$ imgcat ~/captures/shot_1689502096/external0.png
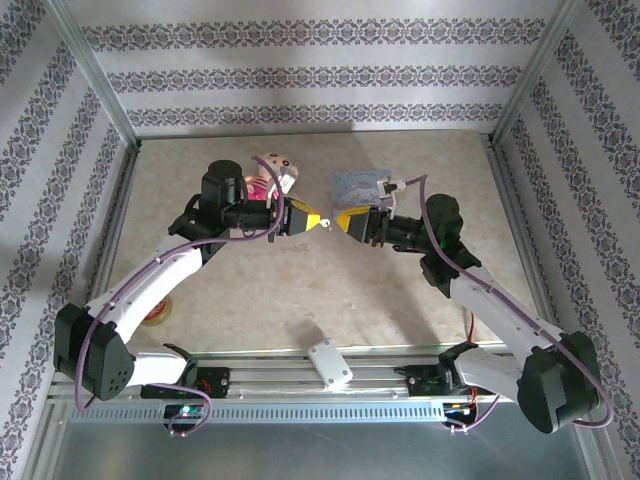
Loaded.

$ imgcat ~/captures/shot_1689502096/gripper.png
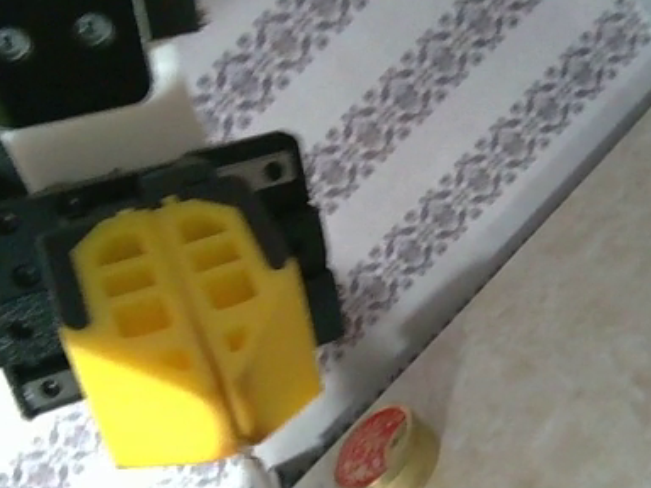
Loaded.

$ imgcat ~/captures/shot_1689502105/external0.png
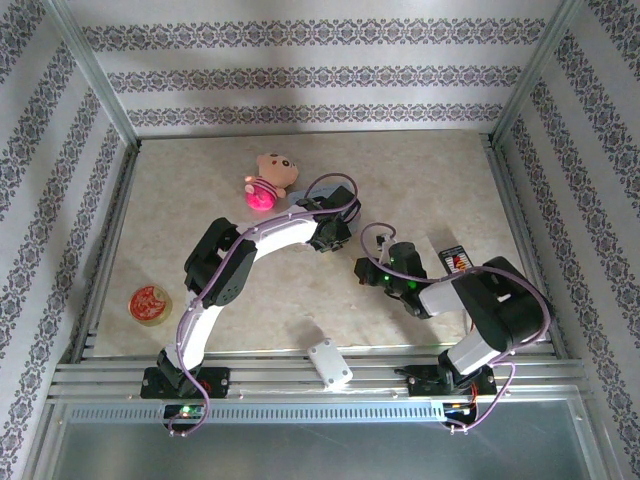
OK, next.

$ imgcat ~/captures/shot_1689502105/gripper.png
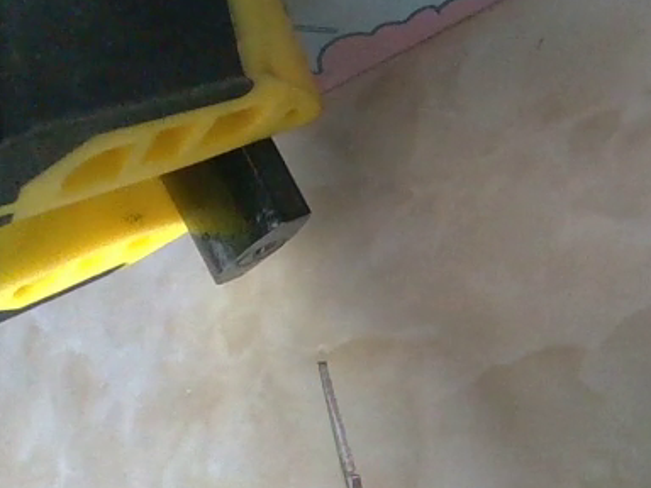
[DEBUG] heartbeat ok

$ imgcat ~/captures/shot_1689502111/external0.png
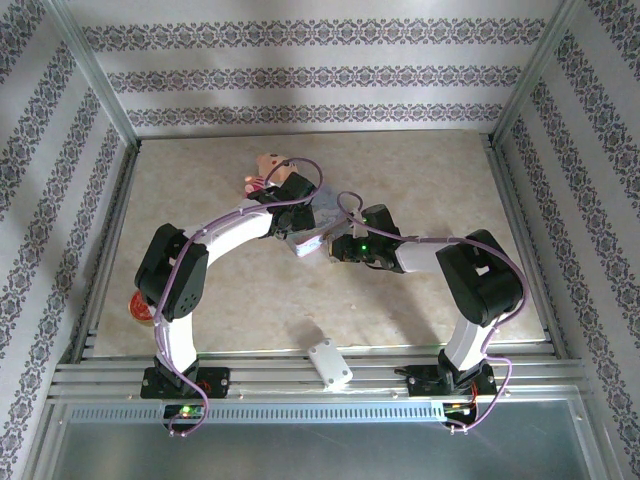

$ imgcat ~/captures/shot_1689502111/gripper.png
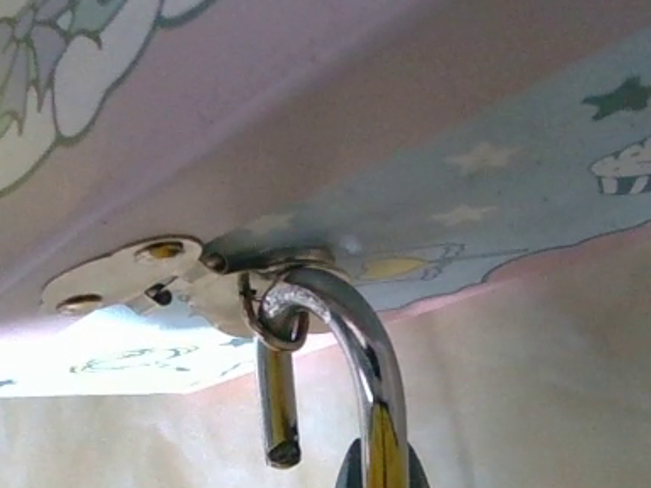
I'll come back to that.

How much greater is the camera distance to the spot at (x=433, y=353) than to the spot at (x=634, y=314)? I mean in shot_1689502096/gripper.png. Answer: 19.8 cm
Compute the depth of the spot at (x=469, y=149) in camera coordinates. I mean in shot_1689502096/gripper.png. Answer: 78.8 cm
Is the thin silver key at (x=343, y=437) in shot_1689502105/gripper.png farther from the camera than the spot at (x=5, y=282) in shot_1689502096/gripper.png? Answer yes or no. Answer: no
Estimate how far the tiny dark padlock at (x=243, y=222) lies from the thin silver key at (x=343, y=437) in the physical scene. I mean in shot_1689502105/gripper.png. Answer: 4.5 cm
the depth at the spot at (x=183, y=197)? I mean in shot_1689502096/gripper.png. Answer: 17.1 cm
